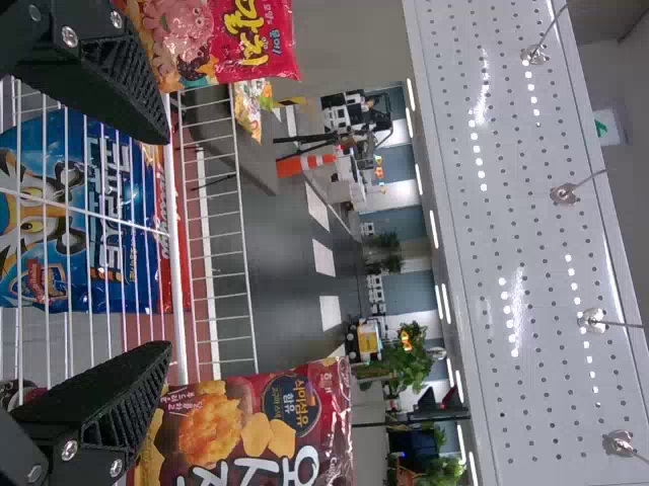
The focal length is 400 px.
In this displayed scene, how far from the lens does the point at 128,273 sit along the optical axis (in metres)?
0.484

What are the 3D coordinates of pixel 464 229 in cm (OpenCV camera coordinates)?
(15.8, -1.3, 46.4)

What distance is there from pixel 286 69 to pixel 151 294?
0.348 metres

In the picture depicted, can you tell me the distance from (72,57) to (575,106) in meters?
0.519

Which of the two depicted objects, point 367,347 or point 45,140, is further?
point 367,347

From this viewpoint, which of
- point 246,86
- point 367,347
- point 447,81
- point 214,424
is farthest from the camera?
point 367,347

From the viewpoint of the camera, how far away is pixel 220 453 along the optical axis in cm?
39.6

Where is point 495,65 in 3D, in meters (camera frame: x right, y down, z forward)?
(0.202, -0.214, 0.483)

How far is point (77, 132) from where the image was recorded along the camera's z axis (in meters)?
0.480

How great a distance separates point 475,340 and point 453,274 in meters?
0.077

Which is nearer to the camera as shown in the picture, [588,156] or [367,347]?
[588,156]

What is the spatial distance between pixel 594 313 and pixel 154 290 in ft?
1.695

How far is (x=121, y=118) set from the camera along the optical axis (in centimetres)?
13.2

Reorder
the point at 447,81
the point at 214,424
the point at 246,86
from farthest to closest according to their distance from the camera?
the point at 246,86 → the point at 447,81 → the point at 214,424

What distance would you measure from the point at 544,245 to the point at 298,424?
0.339 meters

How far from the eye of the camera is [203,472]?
386mm

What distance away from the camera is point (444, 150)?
1.575 feet

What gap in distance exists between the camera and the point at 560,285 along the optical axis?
0.440m

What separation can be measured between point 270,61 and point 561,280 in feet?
1.477

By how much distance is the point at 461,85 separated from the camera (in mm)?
486

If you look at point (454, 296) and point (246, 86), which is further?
point (246, 86)

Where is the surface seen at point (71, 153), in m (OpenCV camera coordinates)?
(-0.310, -0.106, 0.477)

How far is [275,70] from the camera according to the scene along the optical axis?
1.769ft
